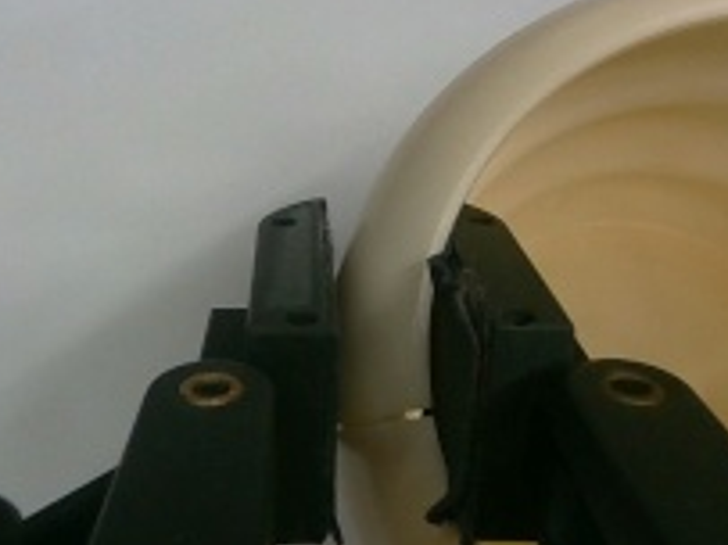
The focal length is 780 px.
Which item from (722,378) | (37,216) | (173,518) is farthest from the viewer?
(37,216)

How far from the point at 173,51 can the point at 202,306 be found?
0.079 meters

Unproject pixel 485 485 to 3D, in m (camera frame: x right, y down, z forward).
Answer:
(0.011, 0.020, 0.075)

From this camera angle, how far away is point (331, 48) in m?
0.224

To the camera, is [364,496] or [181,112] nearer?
[364,496]

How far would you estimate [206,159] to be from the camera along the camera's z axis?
20.9 centimetres

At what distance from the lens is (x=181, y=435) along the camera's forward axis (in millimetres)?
64

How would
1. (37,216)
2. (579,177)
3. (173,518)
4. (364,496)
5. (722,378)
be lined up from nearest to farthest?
(173,518) → (364,496) → (579,177) → (722,378) → (37,216)

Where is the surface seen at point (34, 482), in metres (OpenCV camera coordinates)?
(-0.076, 0.048, 0.176)

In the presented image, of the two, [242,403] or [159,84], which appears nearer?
[242,403]

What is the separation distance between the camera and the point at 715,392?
0.161 meters

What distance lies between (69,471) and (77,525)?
0.405 ft

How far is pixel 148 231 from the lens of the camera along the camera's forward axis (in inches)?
7.87

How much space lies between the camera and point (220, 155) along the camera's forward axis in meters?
0.209

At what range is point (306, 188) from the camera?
0.681ft

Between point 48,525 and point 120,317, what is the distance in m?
0.133

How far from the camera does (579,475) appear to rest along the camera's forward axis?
0.215ft

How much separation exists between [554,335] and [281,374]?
2.6cm

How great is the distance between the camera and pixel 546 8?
234 mm

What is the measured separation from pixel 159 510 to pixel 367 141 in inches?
6.58

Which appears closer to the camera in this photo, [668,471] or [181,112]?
[668,471]

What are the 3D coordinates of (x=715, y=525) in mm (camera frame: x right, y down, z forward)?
(24, 17, 56)
